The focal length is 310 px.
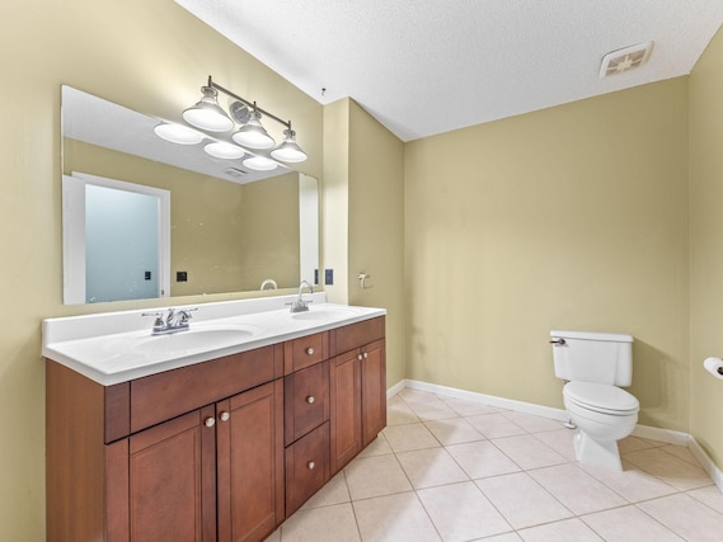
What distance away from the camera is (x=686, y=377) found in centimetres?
194

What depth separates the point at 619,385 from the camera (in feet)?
6.50

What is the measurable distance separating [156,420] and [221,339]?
557 millimetres

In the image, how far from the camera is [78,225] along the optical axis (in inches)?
48.8

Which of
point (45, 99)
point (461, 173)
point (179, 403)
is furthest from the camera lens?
point (461, 173)

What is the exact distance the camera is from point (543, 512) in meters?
1.45

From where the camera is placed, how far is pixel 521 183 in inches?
96.3

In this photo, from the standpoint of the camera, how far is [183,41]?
1.56 m

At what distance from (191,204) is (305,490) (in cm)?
151

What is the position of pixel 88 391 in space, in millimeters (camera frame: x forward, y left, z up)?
(919, 796, -353)

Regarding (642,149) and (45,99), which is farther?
(642,149)

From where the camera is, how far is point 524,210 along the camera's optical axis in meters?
2.44

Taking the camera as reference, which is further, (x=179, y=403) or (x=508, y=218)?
(x=508, y=218)

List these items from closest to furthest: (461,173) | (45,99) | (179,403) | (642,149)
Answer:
(179,403) < (45,99) < (642,149) < (461,173)

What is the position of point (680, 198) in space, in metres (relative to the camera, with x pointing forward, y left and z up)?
(1.95, -2.05, 0.46)

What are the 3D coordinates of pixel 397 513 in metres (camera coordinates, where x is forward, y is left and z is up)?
(1.45, -0.17, -1.14)

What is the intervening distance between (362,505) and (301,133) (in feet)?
7.41

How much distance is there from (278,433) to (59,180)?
130cm

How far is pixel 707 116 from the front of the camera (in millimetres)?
1722

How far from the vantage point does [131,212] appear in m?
1.41

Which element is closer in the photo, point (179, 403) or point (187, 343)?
point (179, 403)

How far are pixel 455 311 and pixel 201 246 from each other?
80.8 inches

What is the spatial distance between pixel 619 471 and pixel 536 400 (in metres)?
0.68
